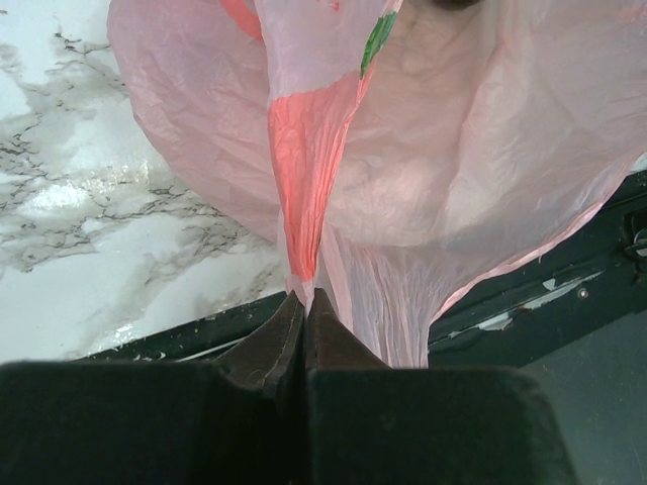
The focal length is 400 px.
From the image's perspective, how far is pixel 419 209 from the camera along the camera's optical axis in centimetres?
35.7

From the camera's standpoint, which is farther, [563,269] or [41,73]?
[563,269]

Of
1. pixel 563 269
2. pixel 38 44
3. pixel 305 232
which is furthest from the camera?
pixel 563 269

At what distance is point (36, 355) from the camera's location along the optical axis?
277 mm

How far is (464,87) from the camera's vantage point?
364 millimetres

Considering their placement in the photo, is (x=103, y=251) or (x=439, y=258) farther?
(x=439, y=258)

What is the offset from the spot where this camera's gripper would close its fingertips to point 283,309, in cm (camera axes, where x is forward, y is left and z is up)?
(-3.1, 0.6, 0.0)

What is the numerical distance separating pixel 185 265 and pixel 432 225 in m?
0.215

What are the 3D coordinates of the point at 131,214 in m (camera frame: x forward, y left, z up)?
(0.290, 0.143, 0.024)

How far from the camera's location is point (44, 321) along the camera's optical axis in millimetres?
278

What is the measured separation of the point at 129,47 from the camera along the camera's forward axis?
258 millimetres

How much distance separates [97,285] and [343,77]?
0.803ft

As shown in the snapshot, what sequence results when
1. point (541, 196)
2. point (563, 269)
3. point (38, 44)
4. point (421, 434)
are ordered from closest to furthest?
point (421, 434) → point (38, 44) → point (541, 196) → point (563, 269)

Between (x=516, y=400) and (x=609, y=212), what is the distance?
1.626 feet

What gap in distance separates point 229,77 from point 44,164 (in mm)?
142

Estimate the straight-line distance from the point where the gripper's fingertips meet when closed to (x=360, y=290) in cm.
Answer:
15.0

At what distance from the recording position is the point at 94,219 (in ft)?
0.928

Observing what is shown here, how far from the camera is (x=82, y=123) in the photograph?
0.277 metres

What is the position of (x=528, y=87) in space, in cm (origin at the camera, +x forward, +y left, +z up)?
(35.5, -18.3, 14.5)

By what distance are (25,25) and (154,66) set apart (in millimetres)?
91

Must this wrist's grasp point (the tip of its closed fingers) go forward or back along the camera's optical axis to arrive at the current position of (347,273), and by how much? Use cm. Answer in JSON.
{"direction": "forward", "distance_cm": 15.7}

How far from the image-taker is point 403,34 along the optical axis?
34.4 cm

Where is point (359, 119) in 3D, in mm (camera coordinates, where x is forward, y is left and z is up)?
(336, -28, 109)

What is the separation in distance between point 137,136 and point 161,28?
75mm

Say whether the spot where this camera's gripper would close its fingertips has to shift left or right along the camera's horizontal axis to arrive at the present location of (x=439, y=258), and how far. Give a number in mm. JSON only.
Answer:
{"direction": "right", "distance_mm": 102}

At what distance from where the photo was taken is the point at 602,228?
42.5 cm

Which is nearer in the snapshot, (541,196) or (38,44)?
(38,44)
